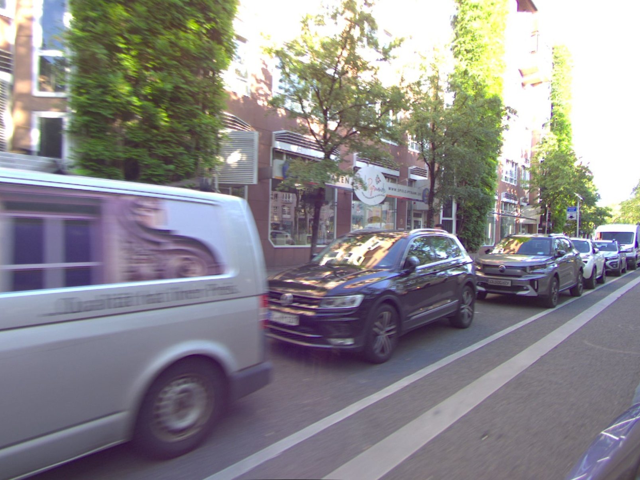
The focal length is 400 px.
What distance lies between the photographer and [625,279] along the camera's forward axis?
1555cm

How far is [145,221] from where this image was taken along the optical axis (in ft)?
8.65

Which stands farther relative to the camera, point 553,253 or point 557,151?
point 557,151

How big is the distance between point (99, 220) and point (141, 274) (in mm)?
413

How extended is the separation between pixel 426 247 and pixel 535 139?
1491 inches

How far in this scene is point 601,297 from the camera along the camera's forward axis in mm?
10475

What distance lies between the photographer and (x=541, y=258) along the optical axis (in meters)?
9.20

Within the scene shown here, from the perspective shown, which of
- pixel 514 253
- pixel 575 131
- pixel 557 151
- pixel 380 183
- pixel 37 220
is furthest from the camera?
pixel 575 131

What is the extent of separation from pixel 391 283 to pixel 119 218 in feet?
10.7

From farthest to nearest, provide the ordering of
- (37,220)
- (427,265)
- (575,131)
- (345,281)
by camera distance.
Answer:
(575,131) → (427,265) → (345,281) → (37,220)

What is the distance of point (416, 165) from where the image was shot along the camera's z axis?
886 inches

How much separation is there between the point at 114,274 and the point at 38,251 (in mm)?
432

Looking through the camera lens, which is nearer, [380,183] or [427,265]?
[427,265]

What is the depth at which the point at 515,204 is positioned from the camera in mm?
35689

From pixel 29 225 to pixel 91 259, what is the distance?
37cm

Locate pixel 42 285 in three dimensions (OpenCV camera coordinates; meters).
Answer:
(-1.52, 0.24, 2.09)

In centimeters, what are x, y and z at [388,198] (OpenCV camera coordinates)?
(370, -216, 2179)

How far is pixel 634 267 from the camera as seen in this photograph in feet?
71.2

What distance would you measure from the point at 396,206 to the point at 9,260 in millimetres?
20228

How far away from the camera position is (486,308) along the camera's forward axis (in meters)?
8.70

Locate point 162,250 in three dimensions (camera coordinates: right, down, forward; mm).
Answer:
(-1086, 71, 2673)

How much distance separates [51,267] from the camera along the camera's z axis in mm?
2131

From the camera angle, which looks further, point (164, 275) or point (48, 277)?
point (164, 275)
